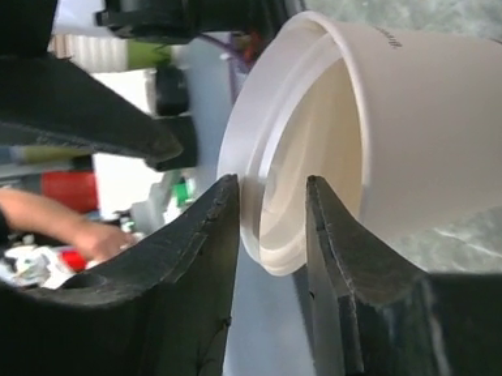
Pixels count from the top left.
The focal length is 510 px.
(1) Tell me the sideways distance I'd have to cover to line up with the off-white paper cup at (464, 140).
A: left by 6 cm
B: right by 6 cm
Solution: B
